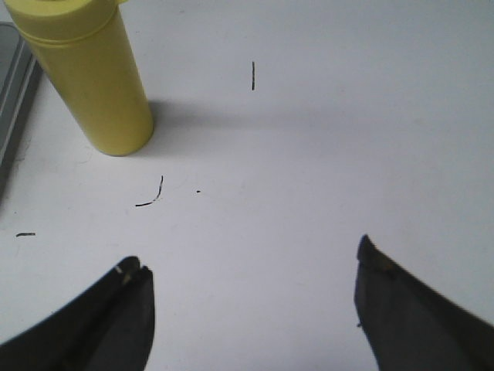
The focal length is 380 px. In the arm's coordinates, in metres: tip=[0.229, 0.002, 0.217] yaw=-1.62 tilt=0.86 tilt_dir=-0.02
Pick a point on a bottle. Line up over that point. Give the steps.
Bottle: pixel (76, 38)
Spot straight below the gripper: (264, 343)
Offset right in the picture ≈ -0.103 m
Offset up in the picture ≈ 0.160 m
Picture right, in the arm's axes = (cos(yaw), sin(yaw)) = (cos(-1.62), sin(-1.62)) = (-0.049, -0.999)
Picture up, in the arm's axes = (-sin(yaw), cos(yaw)) = (0.999, -0.049)
Move = offset right * picture right + offset up * picture up = -0.103 * (-0.049, -0.999) + 0.160 * (0.999, -0.049) = (0.165, 0.095) m
Goal = tip + move = (0.229, 0.002) + (0.165, 0.095) = (0.394, 0.097) m
Length of the move = sqrt(0.165^2 + 0.095^2) = 0.190 m
Lined up before moving (within 0.02 m)? 0.190 >= 0.02, so no
